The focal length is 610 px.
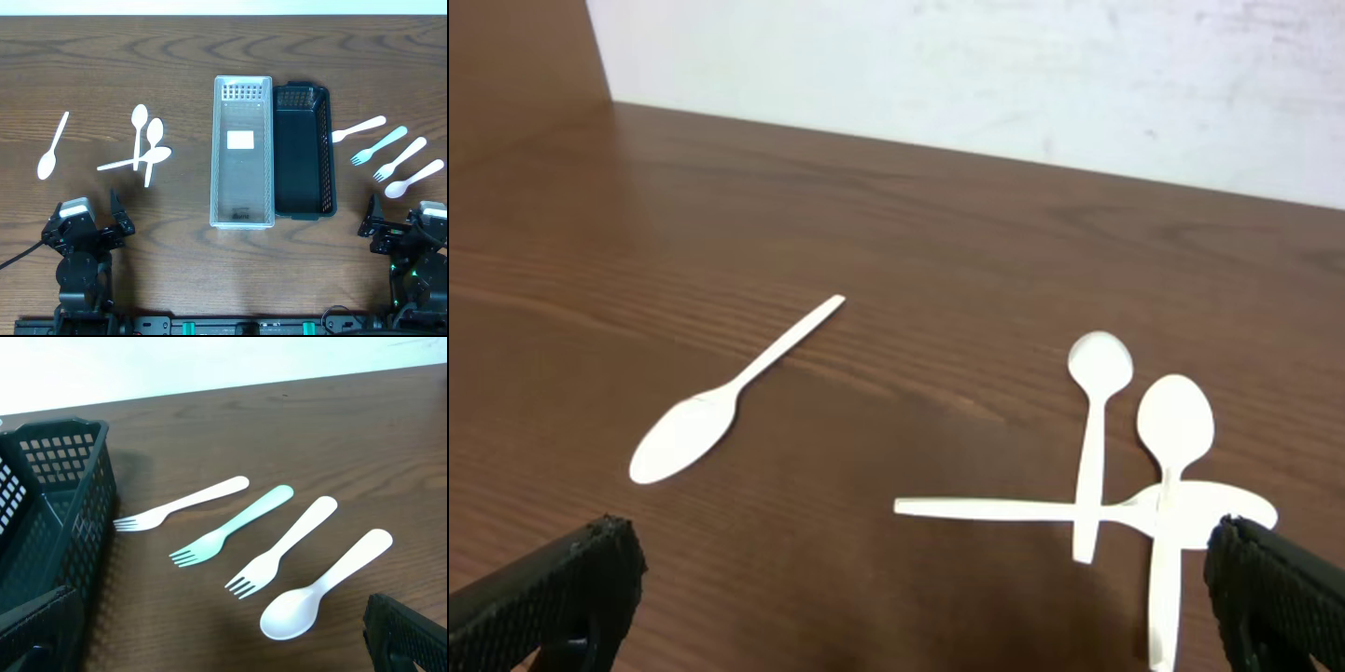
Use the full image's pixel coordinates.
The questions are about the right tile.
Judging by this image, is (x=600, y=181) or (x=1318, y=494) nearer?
(x=1318, y=494)

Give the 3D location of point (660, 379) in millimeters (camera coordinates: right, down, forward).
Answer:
(-132, 24, 343)

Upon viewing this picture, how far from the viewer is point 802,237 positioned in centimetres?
46.6

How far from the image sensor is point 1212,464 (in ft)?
0.98

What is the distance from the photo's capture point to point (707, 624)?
23.5 centimetres

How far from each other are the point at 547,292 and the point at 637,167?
0.20m

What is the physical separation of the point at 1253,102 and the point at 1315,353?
0.25m

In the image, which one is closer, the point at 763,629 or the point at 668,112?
the point at 763,629

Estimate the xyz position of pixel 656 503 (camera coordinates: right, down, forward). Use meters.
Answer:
(-0.109, 0.076, 0.279)

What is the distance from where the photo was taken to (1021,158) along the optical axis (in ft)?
1.93

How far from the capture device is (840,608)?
24.0 centimetres

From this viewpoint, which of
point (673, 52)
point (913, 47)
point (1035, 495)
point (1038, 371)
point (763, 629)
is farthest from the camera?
point (673, 52)

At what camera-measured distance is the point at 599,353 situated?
0.36 meters

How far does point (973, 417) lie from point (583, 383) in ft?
0.70

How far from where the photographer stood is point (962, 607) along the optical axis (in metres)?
0.24

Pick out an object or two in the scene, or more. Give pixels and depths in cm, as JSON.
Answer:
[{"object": "lone white spoon", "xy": [728, 392], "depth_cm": 33.2}]

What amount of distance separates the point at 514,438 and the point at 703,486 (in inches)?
4.17

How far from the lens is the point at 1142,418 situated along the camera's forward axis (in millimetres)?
316
